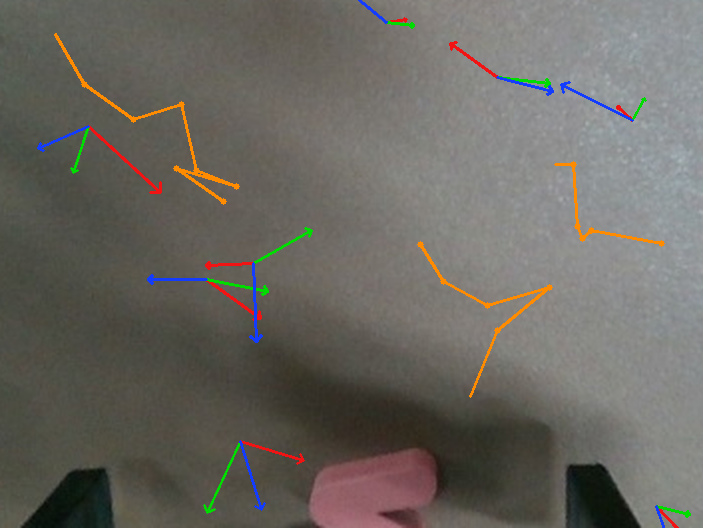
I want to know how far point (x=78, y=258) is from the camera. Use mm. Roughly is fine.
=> ~157 mm
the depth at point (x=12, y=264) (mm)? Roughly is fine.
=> ~159 mm
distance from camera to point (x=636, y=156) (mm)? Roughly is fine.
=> ~143 mm
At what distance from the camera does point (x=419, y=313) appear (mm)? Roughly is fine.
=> ~153 mm
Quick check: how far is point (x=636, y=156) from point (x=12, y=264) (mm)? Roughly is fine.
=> ~125 mm
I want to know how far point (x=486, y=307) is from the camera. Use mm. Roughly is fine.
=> ~152 mm
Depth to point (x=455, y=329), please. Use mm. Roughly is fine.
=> ~153 mm
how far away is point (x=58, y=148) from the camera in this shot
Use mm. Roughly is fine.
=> ~153 mm
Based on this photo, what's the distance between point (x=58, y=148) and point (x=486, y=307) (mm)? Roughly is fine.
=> ~90 mm
